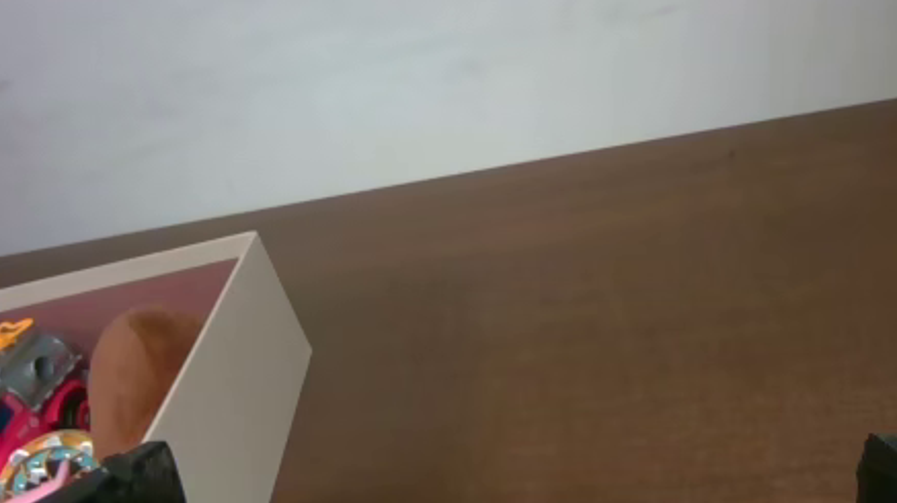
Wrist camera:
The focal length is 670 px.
Work out how far the gripper fingertips are from the red toy truck.
=> 37.3 centimeters.
Current distance from fingertips to the brown plush?
=> 28.9 centimeters.
